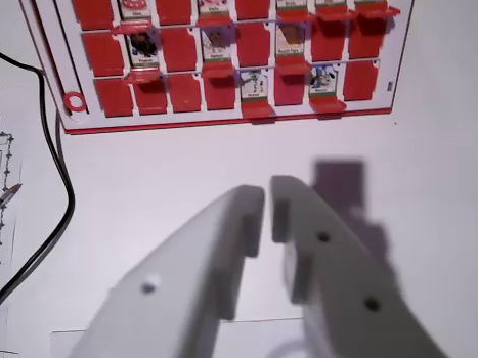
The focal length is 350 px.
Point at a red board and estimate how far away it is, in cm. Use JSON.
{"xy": [102, 50], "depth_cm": 30.2}
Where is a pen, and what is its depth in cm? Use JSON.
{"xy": [3, 200], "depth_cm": 33.3}
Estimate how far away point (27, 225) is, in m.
0.326
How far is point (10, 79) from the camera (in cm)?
36.9
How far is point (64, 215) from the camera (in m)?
0.324
